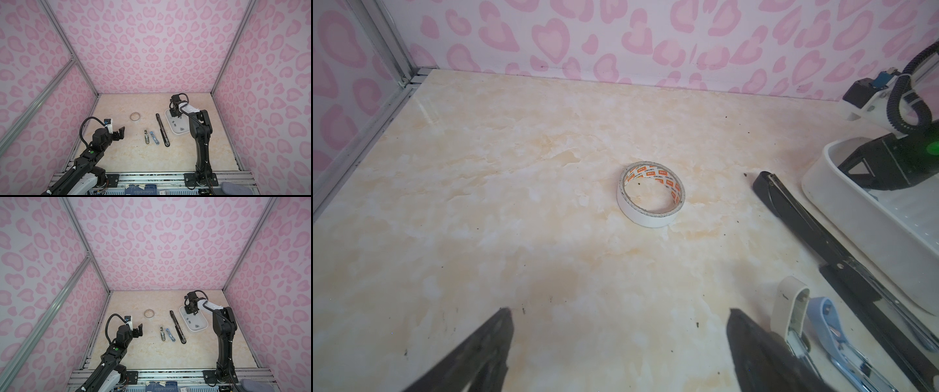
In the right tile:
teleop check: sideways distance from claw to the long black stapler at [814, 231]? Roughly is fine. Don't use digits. right: twenty-six centimetres
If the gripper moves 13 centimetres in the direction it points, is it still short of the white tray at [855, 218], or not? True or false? true
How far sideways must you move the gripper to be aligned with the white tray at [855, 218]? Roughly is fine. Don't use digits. right: thirty-three centimetres
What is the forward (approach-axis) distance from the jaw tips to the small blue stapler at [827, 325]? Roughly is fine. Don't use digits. seven centimetres
